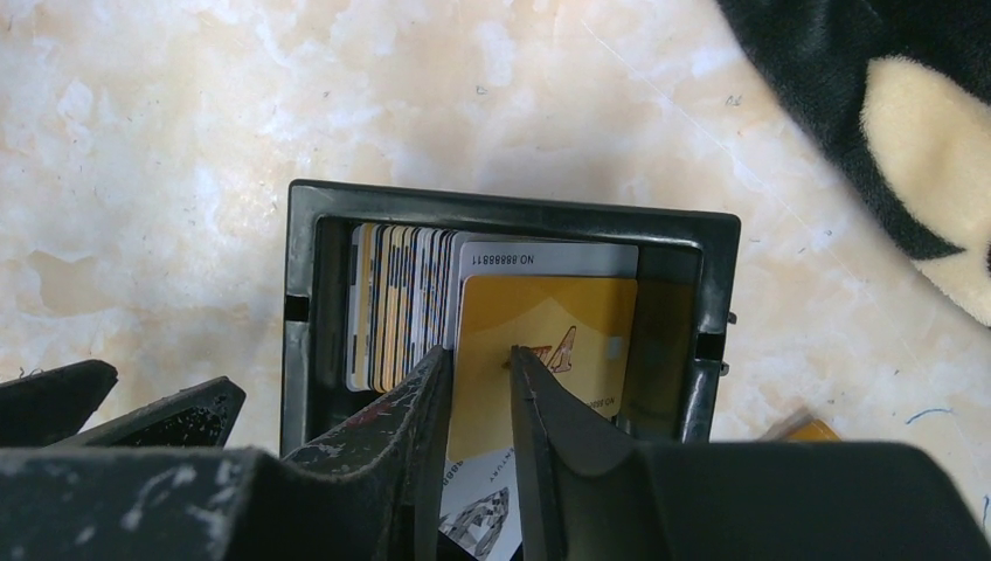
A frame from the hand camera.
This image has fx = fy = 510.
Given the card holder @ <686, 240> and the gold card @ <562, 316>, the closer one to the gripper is the gold card.
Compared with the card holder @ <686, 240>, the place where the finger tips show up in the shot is lower.
